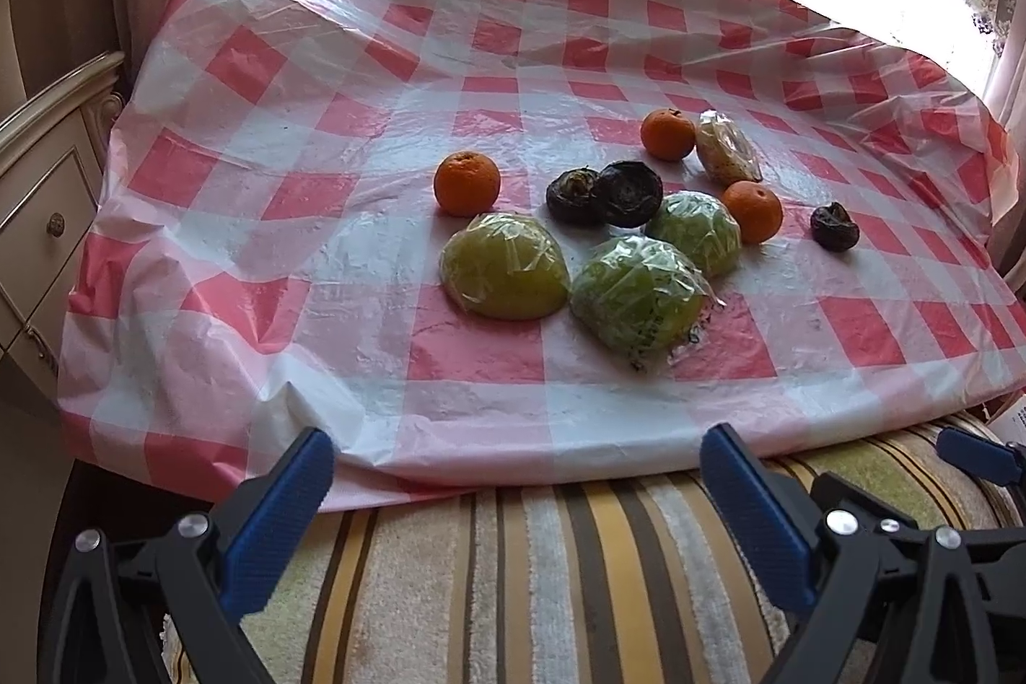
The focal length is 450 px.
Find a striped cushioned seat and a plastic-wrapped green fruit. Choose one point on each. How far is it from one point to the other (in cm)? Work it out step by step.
Striped cushioned seat: at (594, 624), depth ~ 10.1 cm
Plastic-wrapped green fruit: at (502, 269), depth ~ 19.2 cm
Offset across the image ~ 11.0 cm
Depth offset = 19.2 - 10.1 = 9.1 cm
Straight-line distance = sqrt(offset across the image**2 + depth offset**2) = sqrt(11.0**2 + 9.1**2) = 14.3 cm
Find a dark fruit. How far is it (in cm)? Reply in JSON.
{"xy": [626, 190], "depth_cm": 22.6}
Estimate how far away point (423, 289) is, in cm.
21.1
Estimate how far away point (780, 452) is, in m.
0.16
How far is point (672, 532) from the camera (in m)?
0.13
